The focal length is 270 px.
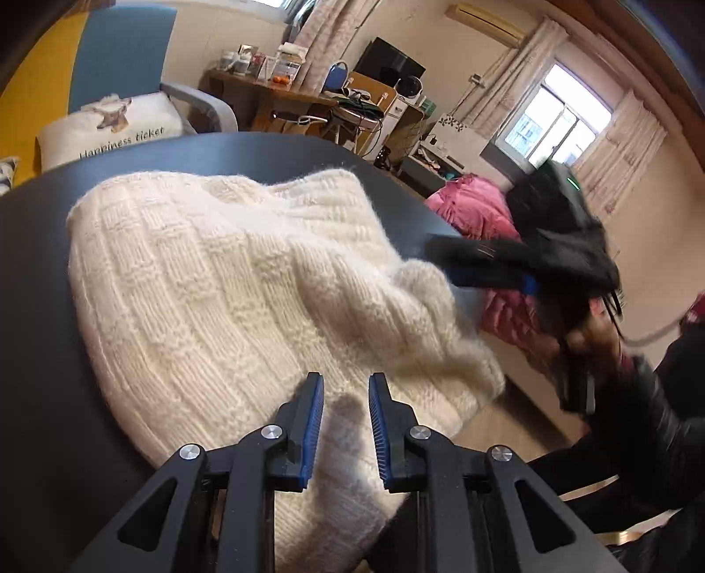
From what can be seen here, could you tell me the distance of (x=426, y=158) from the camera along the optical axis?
8.235ft

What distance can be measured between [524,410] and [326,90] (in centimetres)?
248.6

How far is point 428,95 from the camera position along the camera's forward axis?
2301 millimetres

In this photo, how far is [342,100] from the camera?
56.62 inches

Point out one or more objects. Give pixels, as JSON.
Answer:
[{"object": "black sleeve", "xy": [639, 423]}, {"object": "white cushion", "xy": [119, 124]}]

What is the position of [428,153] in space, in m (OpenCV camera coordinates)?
(0.857, -1.630, 2.496)

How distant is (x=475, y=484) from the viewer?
6.7cm

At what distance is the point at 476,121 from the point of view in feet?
7.355

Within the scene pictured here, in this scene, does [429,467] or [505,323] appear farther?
[505,323]

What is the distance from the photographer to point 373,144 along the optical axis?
7.089ft

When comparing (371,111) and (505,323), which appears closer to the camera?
(505,323)

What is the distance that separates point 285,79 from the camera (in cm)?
105.7

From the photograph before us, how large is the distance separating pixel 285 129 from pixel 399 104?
139.0cm

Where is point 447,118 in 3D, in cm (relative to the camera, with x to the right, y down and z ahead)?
(107.8, -206.2, 232.1)

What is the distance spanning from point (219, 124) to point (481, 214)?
0.943 m

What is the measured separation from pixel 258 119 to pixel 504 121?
2.651 meters

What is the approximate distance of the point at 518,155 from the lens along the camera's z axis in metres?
2.266

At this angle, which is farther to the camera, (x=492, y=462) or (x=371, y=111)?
(x=371, y=111)
